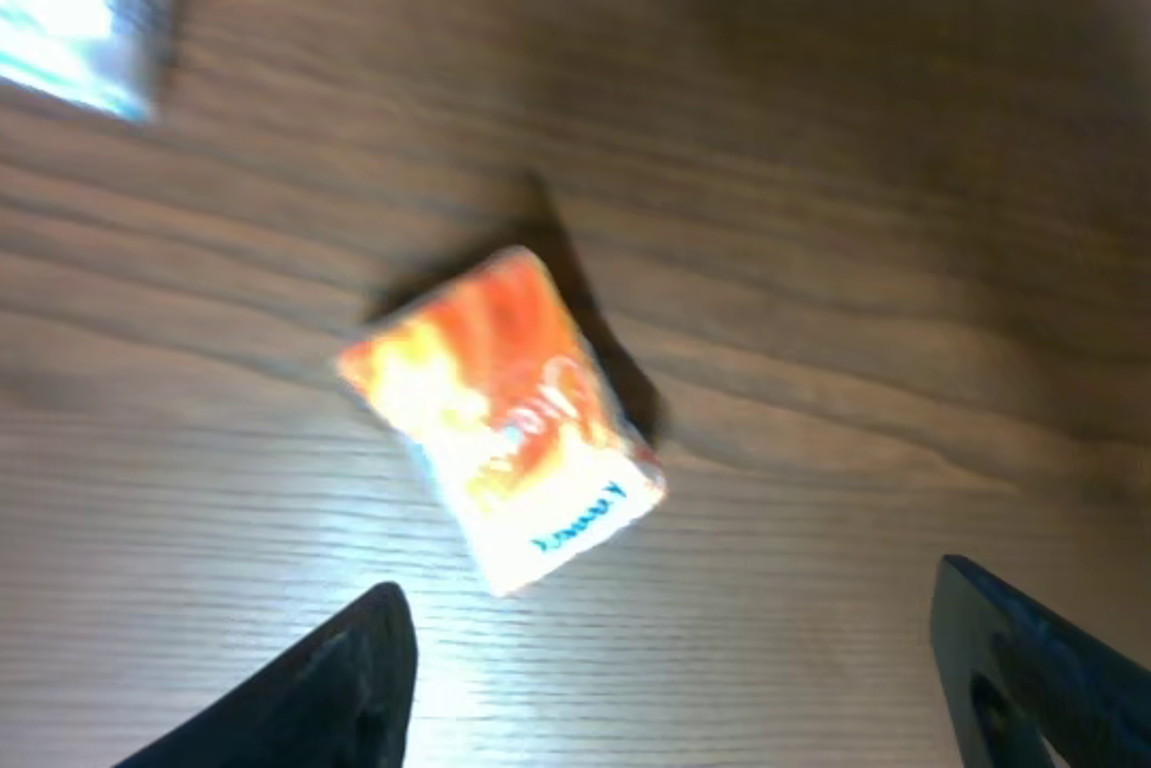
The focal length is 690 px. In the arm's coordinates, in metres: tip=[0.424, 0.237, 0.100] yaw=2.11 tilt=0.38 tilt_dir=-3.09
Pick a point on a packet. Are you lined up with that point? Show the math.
Packet: at (478, 376)
Spot straight below the gripper: (600, 499)
Offset right in the picture ~ -0.027 m
Offset up in the picture ~ 0.030 m
Picture right, in the arm's axes = (cos(yaw), sin(yaw)) = (cos(2.11), sin(2.11)) = (-0.513, 0.858)
Picture up, in the arm's axes = (-sin(yaw), cos(yaw)) = (-0.858, -0.513)
Move = offset right * picture right + offset up * picture up = -0.027 * (-0.513, 0.858) + 0.030 * (-0.858, -0.513) = (-0.012, -0.039) m
Target = tip + move = (0.424, 0.237) + (-0.012, -0.039) = (0.412, 0.198) m
Length of the move = sqrt((-0.012)**2 + (-0.039)**2) = 0.041 m
Lined up (within 0.02 m)? 0.041 >= 0.02, so no
